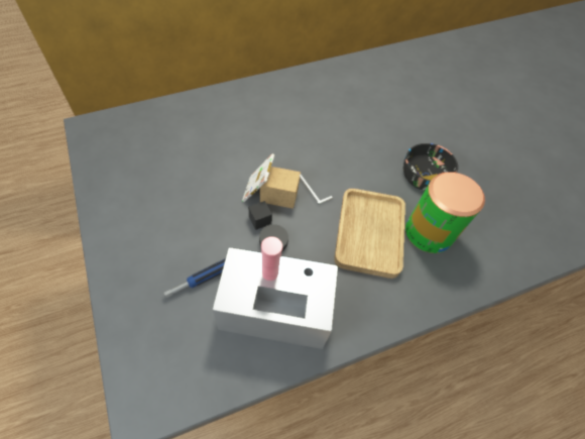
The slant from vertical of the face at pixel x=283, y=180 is 90 deg.
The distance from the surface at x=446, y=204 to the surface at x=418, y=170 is 7.1 in.
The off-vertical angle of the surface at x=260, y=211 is 89 deg.
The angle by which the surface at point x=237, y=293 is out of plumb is 90 deg.
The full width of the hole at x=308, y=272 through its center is 0.5 in.
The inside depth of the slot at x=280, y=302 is 1.7 in.
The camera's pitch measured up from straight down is 34 deg.
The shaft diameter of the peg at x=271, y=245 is 0.9 in.
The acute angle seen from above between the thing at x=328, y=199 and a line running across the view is 60 deg.
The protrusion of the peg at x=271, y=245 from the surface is 2.7 in.
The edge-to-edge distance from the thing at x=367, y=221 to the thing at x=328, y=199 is 0.6 in.
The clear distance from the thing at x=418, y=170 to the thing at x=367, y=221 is 1.7 in.
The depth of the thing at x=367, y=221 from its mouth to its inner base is 0.4 in.
